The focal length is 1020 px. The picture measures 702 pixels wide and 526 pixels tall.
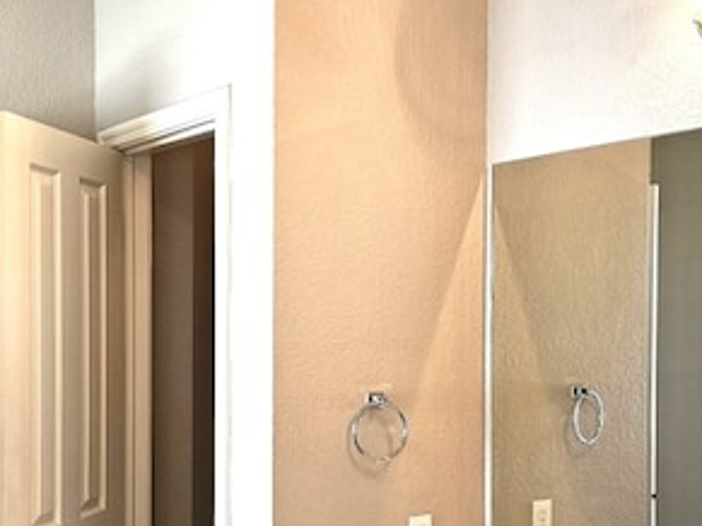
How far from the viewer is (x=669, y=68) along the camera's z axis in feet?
7.33

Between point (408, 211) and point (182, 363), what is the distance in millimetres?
1082

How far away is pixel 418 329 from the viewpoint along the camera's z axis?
247 centimetres

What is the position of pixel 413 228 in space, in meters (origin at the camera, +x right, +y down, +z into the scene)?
(0.15, -0.08, 2.48)

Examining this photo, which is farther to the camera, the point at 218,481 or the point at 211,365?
the point at 211,365

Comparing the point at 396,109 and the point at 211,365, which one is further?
the point at 211,365

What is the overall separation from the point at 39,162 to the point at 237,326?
0.67m

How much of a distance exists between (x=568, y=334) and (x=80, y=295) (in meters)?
1.26

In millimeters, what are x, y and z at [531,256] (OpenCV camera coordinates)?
(437, -11, 2526)

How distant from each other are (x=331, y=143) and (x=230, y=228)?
0.31 m

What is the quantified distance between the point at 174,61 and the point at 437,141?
2.34ft

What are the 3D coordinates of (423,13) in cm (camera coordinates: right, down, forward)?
(17, -59, 253)

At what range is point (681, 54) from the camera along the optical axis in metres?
2.21

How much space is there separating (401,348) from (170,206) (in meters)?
1.10

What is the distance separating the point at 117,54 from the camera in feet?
9.72

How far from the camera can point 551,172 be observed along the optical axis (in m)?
2.49

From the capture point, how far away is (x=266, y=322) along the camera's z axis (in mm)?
2246

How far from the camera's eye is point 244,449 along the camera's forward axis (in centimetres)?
229

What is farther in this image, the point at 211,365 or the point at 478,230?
the point at 211,365

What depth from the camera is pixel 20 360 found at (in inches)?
95.4

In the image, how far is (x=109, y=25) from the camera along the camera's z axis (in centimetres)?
301
